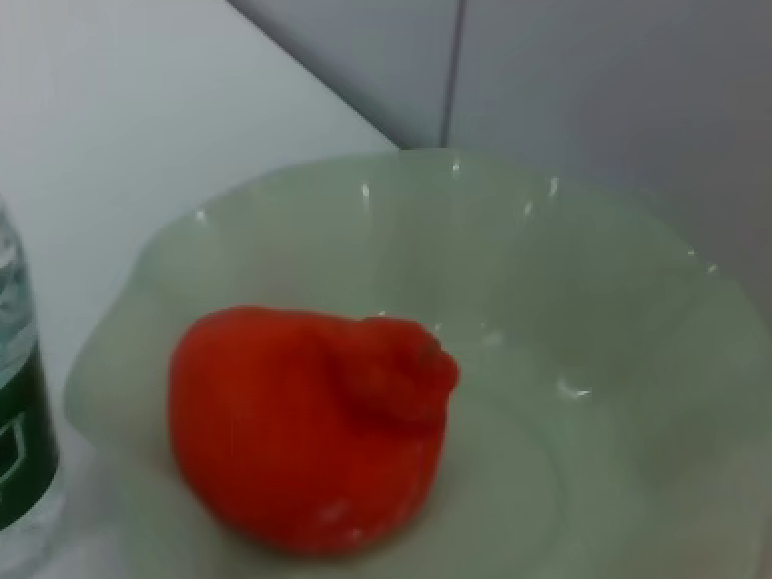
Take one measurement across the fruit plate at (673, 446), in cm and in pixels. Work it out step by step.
Physical span ≈ 20.4 cm
Edge pixels: (118, 298), (758, 554)
Span in the image = sqrt((758 - 118)^2 + (554 - 298)^2) = 689 px
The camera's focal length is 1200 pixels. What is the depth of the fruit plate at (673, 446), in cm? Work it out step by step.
Depth = focal length * physical span / span in the image = 1200 * 20.4 / 689 = 35.5 cm
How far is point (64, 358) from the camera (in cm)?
43.3
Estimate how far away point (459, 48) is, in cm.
48.1
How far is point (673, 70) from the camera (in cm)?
39.5
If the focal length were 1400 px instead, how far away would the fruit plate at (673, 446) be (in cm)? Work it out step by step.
Depth = focal length * physical span / span in the image = 1400 * 20.4 / 689 = 41.5 cm
